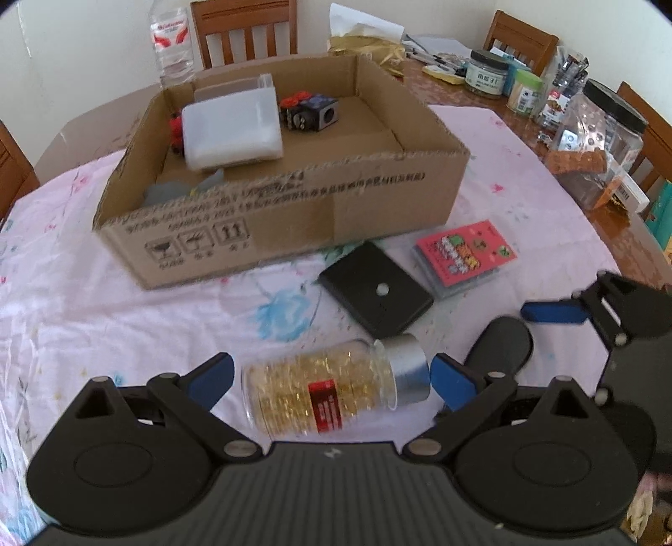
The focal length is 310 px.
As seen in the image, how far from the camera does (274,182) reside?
165 millimetres

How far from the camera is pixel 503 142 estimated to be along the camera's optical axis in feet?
1.10

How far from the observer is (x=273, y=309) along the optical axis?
207 millimetres

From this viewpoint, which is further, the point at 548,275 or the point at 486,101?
the point at 486,101

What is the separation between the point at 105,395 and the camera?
72mm

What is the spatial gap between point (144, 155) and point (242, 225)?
14.5cm

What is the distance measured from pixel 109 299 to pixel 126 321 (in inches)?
1.20

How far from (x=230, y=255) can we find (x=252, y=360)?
71 millimetres

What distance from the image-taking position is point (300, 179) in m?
0.17

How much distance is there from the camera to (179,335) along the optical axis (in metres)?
0.19

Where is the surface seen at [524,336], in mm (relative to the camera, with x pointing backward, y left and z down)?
(-182, -131, 37)

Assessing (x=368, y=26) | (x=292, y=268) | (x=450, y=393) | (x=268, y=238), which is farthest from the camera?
(x=368, y=26)

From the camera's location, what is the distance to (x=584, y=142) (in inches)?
10.39

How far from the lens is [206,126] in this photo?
22.0 centimetres

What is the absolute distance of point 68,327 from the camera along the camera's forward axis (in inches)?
7.39

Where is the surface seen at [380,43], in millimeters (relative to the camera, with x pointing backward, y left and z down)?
(-399, -80, -391)

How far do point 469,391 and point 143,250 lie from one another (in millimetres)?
193

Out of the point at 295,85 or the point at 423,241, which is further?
the point at 295,85

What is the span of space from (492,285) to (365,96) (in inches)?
10.69

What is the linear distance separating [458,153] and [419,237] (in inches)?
3.11

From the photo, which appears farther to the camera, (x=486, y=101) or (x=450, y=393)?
(x=486, y=101)

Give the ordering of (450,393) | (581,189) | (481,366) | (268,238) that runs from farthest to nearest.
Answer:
(581,189)
(268,238)
(481,366)
(450,393)

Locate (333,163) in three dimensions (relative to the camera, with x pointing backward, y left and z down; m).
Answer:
(-0.165, -0.001, -0.066)
